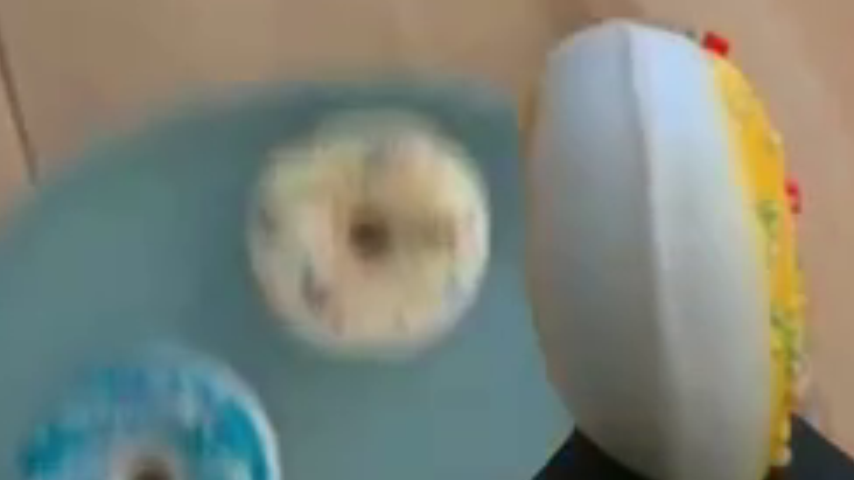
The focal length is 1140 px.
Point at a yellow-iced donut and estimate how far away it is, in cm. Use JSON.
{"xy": [673, 268], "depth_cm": 8.4}
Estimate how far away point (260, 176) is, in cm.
23.9
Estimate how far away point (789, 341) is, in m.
0.09
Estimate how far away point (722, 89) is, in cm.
9.1
